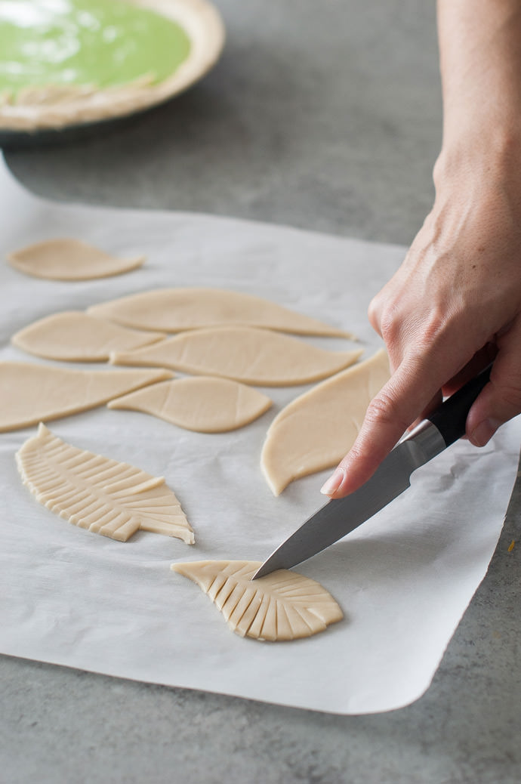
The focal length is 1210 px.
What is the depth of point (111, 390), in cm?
56.3
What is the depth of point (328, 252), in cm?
65.3
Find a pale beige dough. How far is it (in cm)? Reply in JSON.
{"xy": [208, 312], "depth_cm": 60.9}
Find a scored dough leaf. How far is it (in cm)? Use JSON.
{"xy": [99, 490], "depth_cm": 51.0}
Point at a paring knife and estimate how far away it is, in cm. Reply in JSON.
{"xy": [380, 480], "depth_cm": 47.9}
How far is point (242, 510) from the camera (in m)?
0.51
